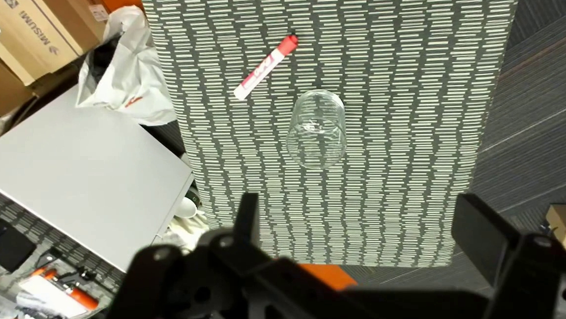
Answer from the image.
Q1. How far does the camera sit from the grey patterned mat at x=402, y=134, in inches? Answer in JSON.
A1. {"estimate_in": 21.9}

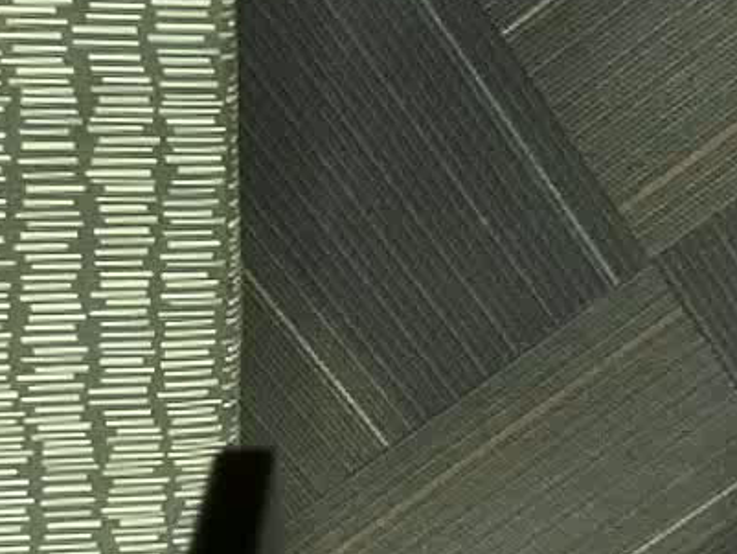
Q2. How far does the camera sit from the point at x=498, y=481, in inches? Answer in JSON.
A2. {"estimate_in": 59.3}

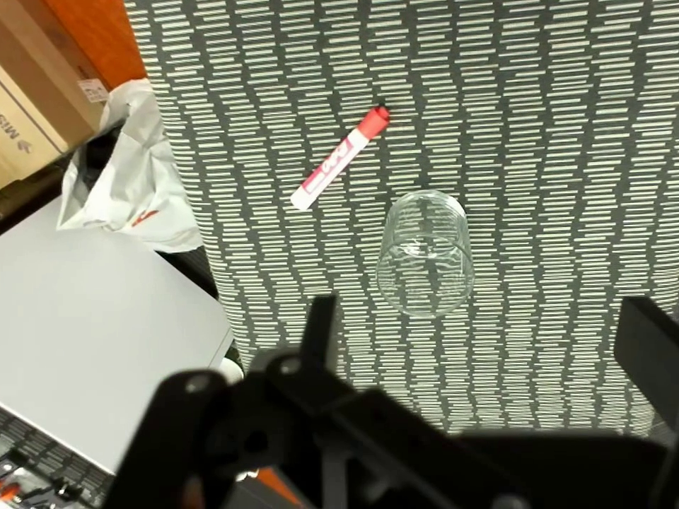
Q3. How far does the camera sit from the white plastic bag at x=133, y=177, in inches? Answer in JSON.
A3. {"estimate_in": 35.4}

